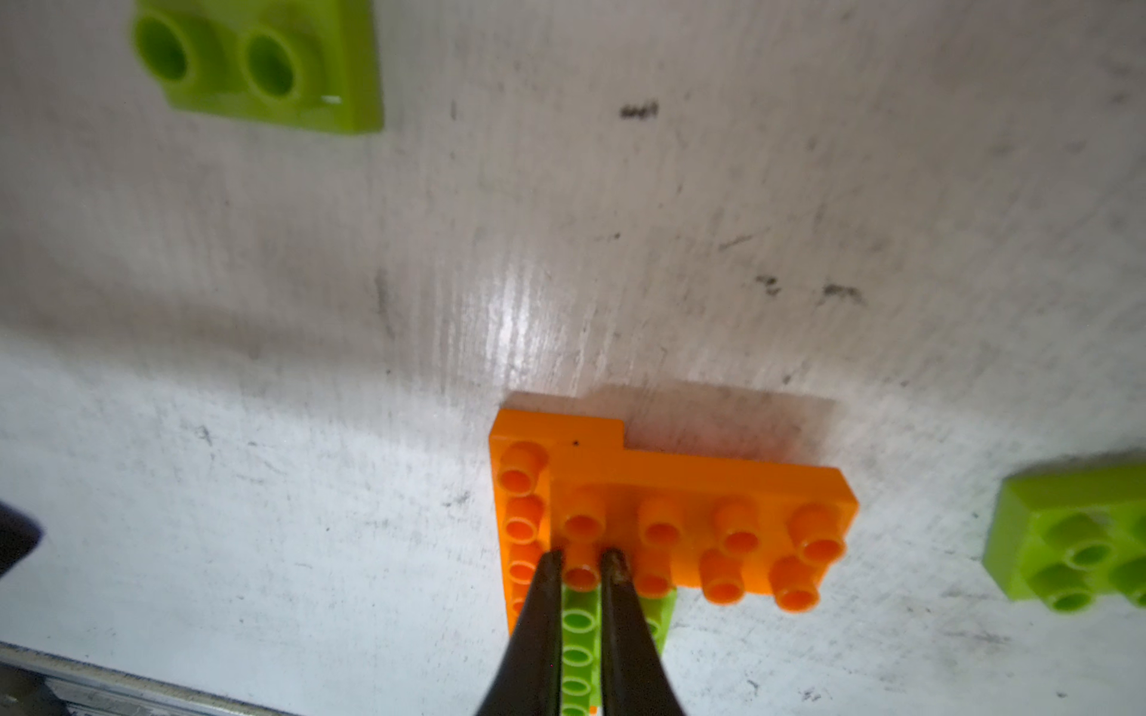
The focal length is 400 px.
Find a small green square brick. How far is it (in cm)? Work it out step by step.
Pixel: (264, 61)
Edges: (144, 66), (377, 66)
Span in the image = 377 - 144 = 233 px
True span ~ 3.6 cm
Distance from the camera = focal length * true span / span in the image = 400 * 3.6 / 233 = 6.2 cm
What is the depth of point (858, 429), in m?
0.100
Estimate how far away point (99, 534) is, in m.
0.139
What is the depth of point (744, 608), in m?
0.136
